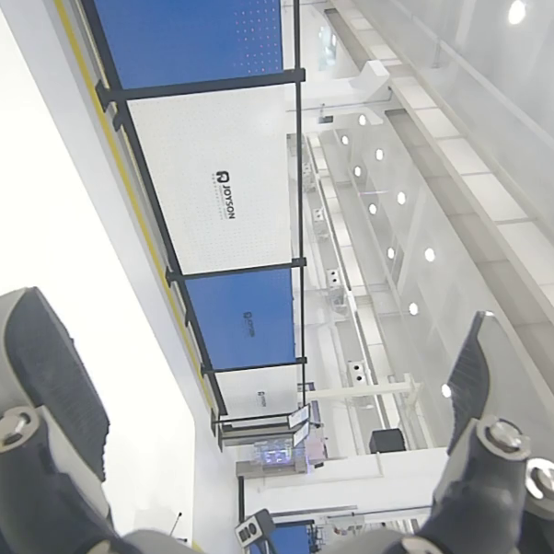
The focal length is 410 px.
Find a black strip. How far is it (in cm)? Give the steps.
Location: (284, 77)
Edges: (109, 97), (305, 74)
Size in the image = √((305 − 109)² + (97 − 74)²) = 197 px
True size ≈ 106.1 cm
Distance from the camera = focal length × true size ÷ size in the image = 410 × 106.1 ÷ 197 = 220.8 cm
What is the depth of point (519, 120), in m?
4.361
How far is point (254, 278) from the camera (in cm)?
311.5
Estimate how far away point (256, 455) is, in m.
4.271
